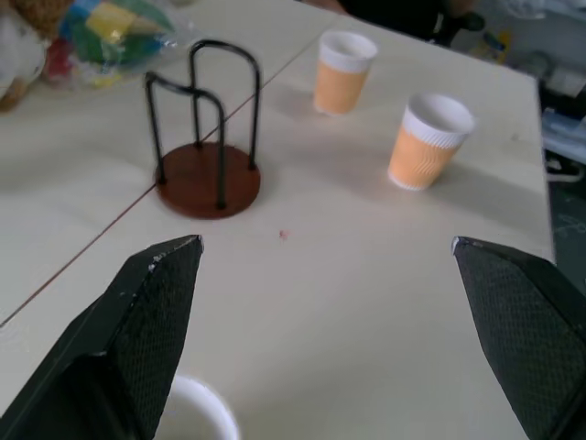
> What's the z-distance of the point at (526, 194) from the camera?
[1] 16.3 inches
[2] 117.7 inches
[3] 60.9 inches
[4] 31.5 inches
1
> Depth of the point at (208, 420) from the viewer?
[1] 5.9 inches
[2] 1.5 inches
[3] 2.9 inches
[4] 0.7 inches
1
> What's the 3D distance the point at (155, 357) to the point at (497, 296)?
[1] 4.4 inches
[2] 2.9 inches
2
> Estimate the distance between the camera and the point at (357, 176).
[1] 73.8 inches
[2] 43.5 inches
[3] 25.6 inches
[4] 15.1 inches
4
